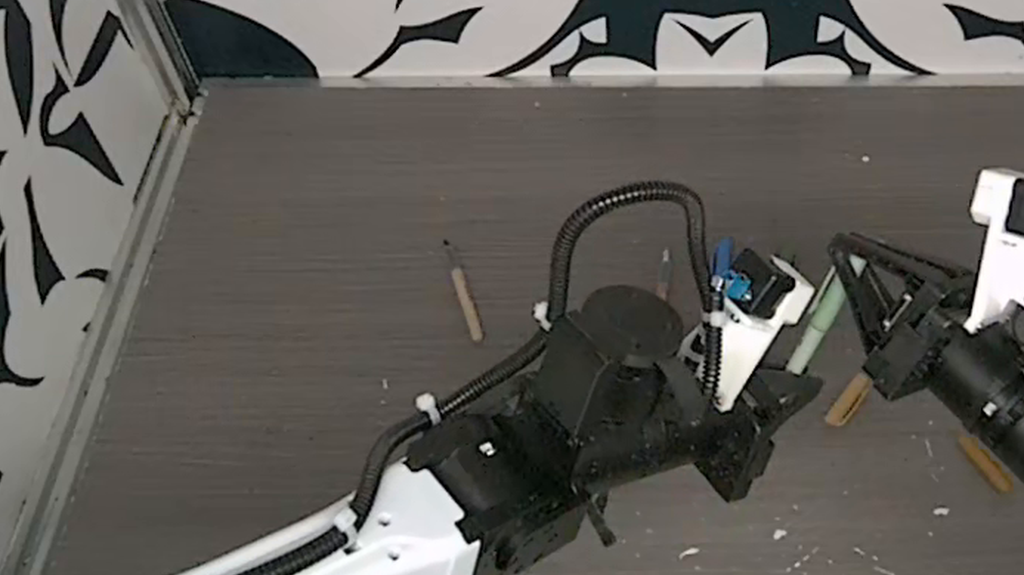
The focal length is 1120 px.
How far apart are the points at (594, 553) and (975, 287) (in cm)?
43.1
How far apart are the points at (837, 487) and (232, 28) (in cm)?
81.8
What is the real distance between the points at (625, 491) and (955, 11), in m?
0.654
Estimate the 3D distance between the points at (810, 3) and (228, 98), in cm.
66.6
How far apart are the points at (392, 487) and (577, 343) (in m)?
0.115
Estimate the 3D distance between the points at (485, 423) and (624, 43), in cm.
72.3
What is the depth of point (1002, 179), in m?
0.631
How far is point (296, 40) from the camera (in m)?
1.265
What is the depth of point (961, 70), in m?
1.301
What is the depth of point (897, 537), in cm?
91.0
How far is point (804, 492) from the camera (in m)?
0.934
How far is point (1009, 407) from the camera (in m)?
0.614
